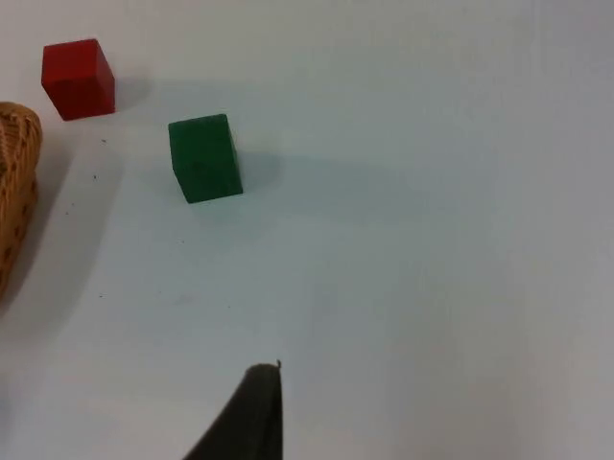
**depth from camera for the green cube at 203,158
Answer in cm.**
45.7cm.

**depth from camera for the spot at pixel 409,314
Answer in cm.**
43.6cm.

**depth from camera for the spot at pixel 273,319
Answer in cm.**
44.0cm.

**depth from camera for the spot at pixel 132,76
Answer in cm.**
57.7cm.

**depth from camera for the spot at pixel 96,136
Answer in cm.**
54.0cm.

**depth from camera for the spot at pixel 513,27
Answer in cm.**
58.6cm.

